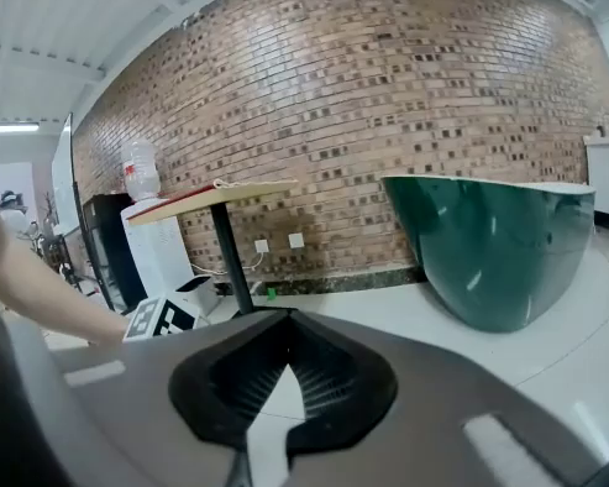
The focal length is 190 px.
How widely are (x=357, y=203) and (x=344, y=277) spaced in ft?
1.509

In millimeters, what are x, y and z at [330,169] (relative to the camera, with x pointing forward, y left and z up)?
(985, -149, 406)

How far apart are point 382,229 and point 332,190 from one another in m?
0.361

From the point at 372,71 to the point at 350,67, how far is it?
0.127m

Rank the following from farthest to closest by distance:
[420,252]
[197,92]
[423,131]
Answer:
[197,92]
[423,131]
[420,252]

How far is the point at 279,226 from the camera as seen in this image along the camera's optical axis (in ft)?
3.758

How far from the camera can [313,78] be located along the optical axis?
0.821 m

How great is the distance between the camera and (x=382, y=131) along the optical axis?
86.8 centimetres

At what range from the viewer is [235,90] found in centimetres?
90.1

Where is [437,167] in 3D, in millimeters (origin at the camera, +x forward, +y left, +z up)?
(874, -753, 403)

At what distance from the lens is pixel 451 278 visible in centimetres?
58.9

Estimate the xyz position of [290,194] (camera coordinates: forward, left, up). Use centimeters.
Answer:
(106.9, 7.9, 28.7)

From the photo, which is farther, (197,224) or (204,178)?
(197,224)

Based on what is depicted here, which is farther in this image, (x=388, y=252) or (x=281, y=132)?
(x=388, y=252)

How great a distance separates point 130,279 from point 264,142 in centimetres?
159.9

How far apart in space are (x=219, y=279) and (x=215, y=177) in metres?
0.778

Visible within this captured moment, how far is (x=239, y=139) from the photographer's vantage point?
3.298 ft

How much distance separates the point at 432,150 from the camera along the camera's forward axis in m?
0.849

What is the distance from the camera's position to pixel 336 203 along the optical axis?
104.0 centimetres

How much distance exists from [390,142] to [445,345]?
992 mm

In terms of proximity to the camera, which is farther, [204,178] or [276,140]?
[204,178]

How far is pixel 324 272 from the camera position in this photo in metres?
1.189

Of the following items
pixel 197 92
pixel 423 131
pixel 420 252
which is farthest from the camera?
pixel 197 92
